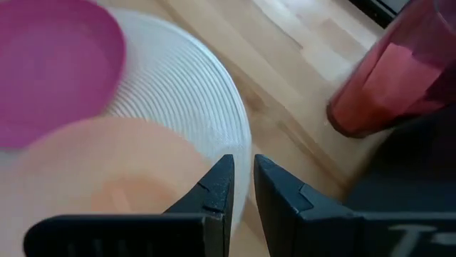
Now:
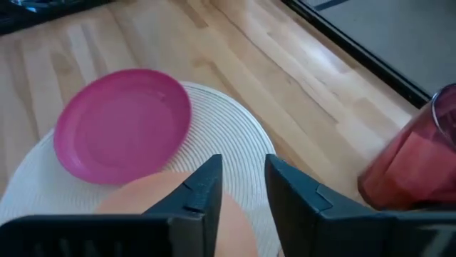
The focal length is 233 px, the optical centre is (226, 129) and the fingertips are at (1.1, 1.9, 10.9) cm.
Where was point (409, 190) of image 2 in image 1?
[387, 105]
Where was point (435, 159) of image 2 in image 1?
[415, 72]
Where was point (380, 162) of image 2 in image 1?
[353, 83]
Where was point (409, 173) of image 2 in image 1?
[387, 89]
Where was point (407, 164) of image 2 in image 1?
[385, 79]
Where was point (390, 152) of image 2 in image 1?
[366, 68]
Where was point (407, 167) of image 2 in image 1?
[385, 82]
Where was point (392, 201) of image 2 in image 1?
[366, 122]
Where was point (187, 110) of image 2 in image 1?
[120, 44]
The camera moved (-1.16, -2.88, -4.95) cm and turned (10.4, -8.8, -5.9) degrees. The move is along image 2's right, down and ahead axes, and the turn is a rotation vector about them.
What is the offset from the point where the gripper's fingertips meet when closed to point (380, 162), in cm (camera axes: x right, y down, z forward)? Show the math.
Same point in image 1: (353, 83)
Lens distortion: small
Corrected for the turn = (353, 83) rotated by (-10.4, 8.8, 5.9) degrees = (404, 140)
Disparity in x = 404 - 380 = 24 px
Pixels from centre = 404 - 226 = 178 px
Depth = (focal length × move right - pixels from centre × move ahead) / disparity = (233 × (-1.16) - 178 × (-4.95)) / 24 = (-270.28 - (-881.1)) / 24 = 610.82 / 24 = 25.5 cm
Right of the camera = (x - centre x) × depth / focal length = (380 - 226) × 25.5 / 233 = 16.9 cm
Down from the camera = (y - centre y) × depth / focal length = (162 - 129) × 25.5 / 233 = 3.6 cm
Offset = (right, down, depth) - fingertips = (16.9, 3.6, 25.5) - (1.1, 1.9, 10.9) = (15.8, 1.7, 14.6) cm
Between the fingers? no
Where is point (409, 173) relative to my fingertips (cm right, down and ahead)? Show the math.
Same point in image 1: (387, 89)
Lens distortion: small
Corrected for the turn = (387, 89) rotated by (-10.4, 8.8, 5.9) degrees = (446, 150)
Disparity in x = 446 - 409 = 37 px
Pixels from centre = 446 - 226 = 220 px
Depth = (focal length × move right - pixels from centre × move ahead) / disparity = (233 × (-1.16) - 220 × (-4.95)) / 37 = (-270.28 - (-1089)) / 37 = 818.72 / 37 = 22.1 cm
Right of the camera ≈ 17.5 cm
Down from the camera ≈ 4.2 cm
Offset = (right, down, depth) - fingertips = (17.5, 4.2, 22.1) - (1.1, 1.9, 10.9) = (16.4, 2.3, 11.2) cm
Between the fingers? no
